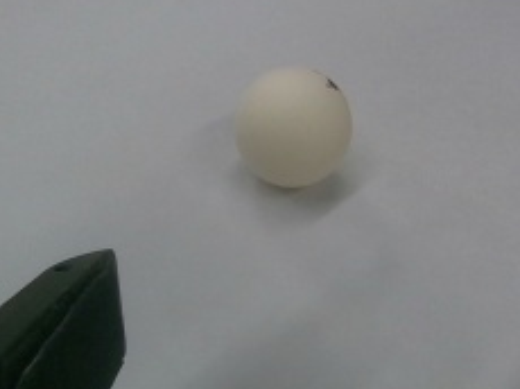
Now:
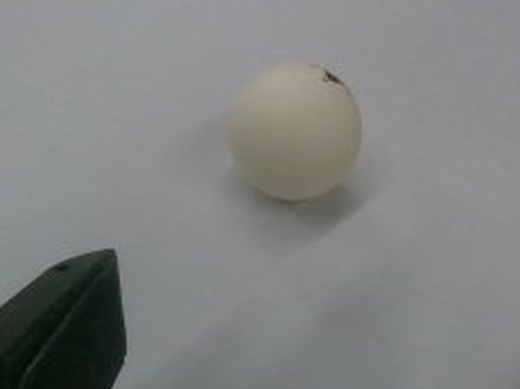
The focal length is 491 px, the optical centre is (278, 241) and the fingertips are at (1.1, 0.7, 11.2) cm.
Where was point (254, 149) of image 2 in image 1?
[256, 144]
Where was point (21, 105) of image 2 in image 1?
[33, 112]
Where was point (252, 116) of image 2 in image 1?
[254, 115]
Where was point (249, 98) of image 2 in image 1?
[254, 100]
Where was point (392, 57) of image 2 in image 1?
[382, 58]
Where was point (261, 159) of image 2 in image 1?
[263, 153]
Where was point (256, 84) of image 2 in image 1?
[260, 87]
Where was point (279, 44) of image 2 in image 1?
[278, 50]
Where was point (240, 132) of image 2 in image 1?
[246, 131]
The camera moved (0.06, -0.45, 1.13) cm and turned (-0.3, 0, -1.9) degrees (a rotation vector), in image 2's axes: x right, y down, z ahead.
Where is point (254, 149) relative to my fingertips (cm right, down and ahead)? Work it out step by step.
Same point in image 1: (256, 144)
Lens distortion: small
Corrected for the turn = (256, 144) rotated by (0.3, 0, 1.9) degrees = (259, 141)
Disparity in y = 141 − 149 = -8 px, too small to triangulate
Depth ≈ 13.9 cm
Right of the camera = (x − centre x) × depth / focal length = (254 − 278) × 13.9 / 491 = -0.7 cm
Down from the camera = (y − centre y) × depth / focal length = (149 − 241) × 13.9 / 491 = -2.6 cm
Offset = (right, down, depth) − fingertips = (-0.7, -2.6, 13.9) − (1.1, 0.7, 11.2) = (-1.8, -3.3, 2.7) cm
Between the fingers? no
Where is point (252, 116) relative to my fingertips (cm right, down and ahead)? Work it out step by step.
Same point in image 1: (254, 115)
Lens distortion: small
Corrected for the turn = (254, 115) rotated by (0.3, 0, 1.9) degrees = (258, 112)
Disparity in x = 258 − 252 = 6 px, too small to triangulate
Depth ≈ 13.6 cm
Right of the camera = (x − centre x) × depth / focal length = (252 − 278) × 13.6 / 491 = -0.7 cm
Down from the camera = (y − centre y) × depth / focal length = (116 − 241) × 13.6 / 491 = -3.5 cm
Offset = (right, down, depth) − fingertips = (-0.7, -3.5, 13.6) − (1.1, 0.7, 11.2) = (-1.8, -4.2, 2.4) cm
Between the fingers? no
